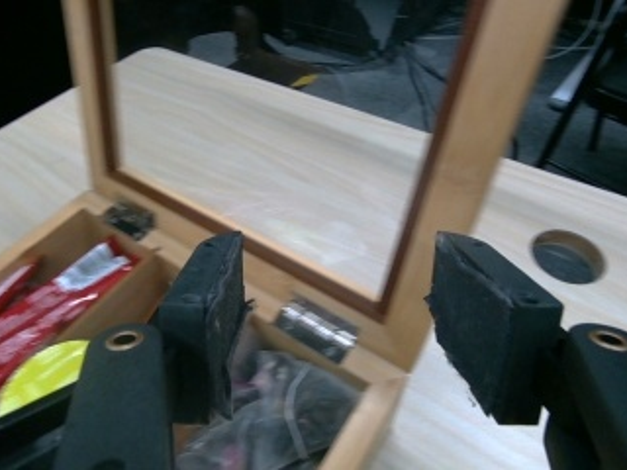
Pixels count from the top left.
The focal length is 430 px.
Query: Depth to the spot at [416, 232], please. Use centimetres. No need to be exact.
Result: 16 centimetres
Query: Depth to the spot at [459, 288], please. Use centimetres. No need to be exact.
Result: 9 centimetres
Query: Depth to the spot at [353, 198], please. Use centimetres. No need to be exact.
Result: 36 centimetres
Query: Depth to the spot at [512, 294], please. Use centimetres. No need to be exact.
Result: 7 centimetres
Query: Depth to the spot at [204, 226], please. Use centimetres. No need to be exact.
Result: 23 centimetres
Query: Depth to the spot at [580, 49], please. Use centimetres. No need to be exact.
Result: 168 centimetres
